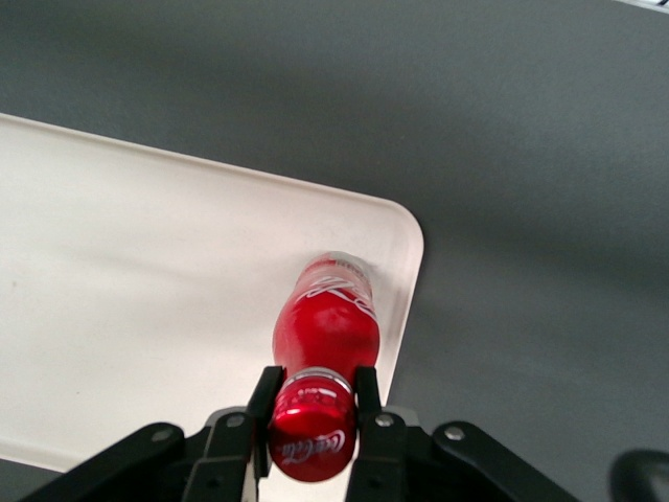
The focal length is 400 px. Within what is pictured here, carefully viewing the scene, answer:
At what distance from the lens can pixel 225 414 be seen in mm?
111

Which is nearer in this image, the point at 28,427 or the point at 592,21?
the point at 592,21

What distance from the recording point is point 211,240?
1.049 ft

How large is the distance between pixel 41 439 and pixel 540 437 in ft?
1.36

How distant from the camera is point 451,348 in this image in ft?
1.06

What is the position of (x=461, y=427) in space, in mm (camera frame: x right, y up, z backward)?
(31, -45, -102)

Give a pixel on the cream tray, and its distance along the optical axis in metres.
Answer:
(158, 293), 0.323 metres

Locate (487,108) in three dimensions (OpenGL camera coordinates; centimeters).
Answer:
(11.6, 11.2, -31.2)

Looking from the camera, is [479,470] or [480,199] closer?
[479,470]

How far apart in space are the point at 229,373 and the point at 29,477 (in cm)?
19.3

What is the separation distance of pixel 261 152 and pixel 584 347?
302 mm

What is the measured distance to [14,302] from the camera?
1.067ft

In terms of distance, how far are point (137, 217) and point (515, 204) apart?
300 mm

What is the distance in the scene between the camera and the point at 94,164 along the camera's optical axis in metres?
0.32

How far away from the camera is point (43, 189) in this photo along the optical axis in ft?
1.05

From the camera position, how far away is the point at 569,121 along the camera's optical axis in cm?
31.2

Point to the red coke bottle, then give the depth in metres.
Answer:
(323, 335), 0.166 metres

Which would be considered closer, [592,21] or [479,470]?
[479,470]

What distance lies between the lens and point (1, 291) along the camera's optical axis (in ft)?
1.07
